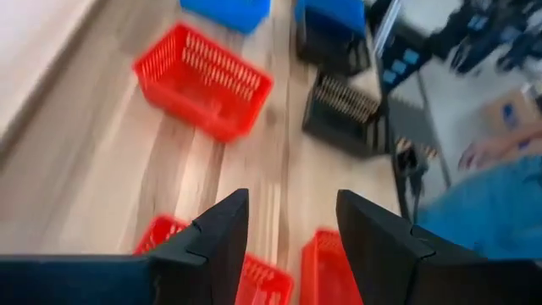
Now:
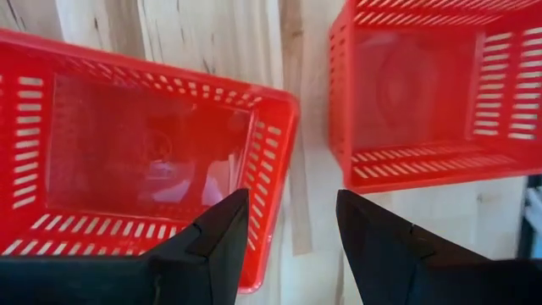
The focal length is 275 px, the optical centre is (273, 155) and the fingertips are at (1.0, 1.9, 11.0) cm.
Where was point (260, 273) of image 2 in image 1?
out of view
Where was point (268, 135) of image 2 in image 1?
[271, 296]
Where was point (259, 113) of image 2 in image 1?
[266, 284]
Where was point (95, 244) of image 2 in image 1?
out of view
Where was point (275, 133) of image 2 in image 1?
[277, 295]
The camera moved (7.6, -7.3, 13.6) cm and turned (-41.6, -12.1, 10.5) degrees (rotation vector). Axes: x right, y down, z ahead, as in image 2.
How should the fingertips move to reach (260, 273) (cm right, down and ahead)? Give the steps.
Same point in image 1: out of view, so can't triangulate
Depth ≈ 16.0 cm
Right of the camera = (x - centre x) × depth / focal length = (260 - 273) × 16.0 / 275 = -0.8 cm
Down from the camera = (y - centre y) × depth / focal length = (273 - 155) × 16.0 / 275 = 6.9 cm
From the fingertips = (right, down, depth) - fingertips = (-0.8, 6.9, 16.0) - (1.0, 1.9, 11.0) = (-1.8, 5.0, 5.0) cm
Is that point where the fingertips would close? no
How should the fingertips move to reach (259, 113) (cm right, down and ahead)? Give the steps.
Same point in image 1: (266, 284)
Lens distortion: small
Corrected for the turn = (266, 284) rotated by (41.6, 12.1, -10.5) degrees = (330, 68)
Parallax in x = 330 - 259 = 71 px
Pixels from centre = 330 - 273 = 57 px
Depth = (focal length × move right - pixels from centre × move ahead) / parallax = (275 × 7.6 - 57 × 13.6) / 71 = (2090 - 775.2) / 71 = 1314.8 / 71 = 18.5 cm
Right of the camera = (x - centre x) × depth / focal length = (259 - 273) × 18.5 / 275 = -0.9 cm
Down from the camera = (y - centre y) × depth / focal length = (113 - 155) × 18.5 / 275 = -2.8 cm
From the fingertips = (right, down, depth) - fingertips = (-0.9, -2.8, 18.5) - (1.0, 1.9, 11.0) = (-1.9, -4.7, 7.5) cm
Is that point where the fingertips would close? no
